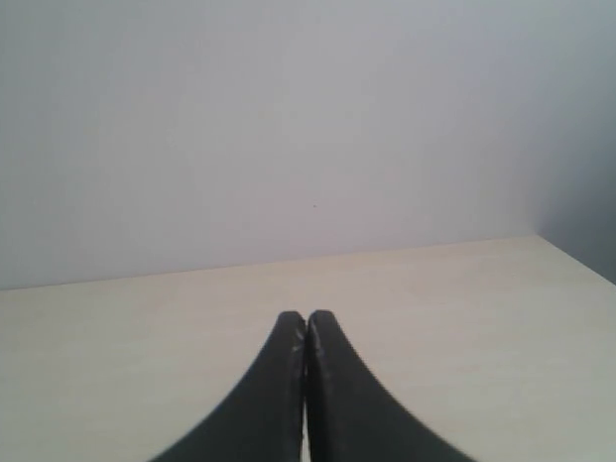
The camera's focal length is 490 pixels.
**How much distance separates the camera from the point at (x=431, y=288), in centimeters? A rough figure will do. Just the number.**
63

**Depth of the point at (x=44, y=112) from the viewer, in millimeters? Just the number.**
579

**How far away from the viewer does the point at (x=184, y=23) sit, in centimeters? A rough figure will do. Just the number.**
55

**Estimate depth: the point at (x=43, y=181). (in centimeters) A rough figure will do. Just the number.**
62

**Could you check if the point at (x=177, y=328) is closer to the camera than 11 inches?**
No.

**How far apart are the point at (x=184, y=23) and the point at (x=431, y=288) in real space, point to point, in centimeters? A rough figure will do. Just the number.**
44

